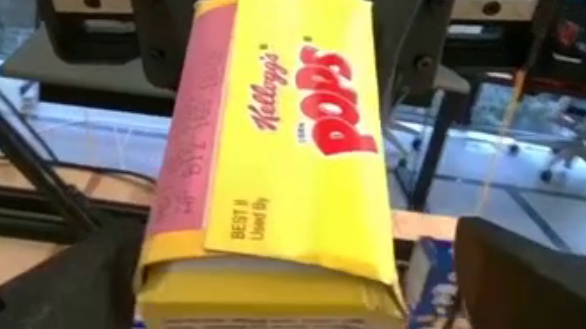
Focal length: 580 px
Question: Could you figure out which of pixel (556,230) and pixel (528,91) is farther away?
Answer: pixel (556,230)

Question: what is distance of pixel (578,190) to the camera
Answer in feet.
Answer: About 11 feet from the camera.

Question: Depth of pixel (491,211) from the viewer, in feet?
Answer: 10 feet, roughly.

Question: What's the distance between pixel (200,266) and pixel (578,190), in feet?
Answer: About 12 feet apart.

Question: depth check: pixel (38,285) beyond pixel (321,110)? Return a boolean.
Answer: false

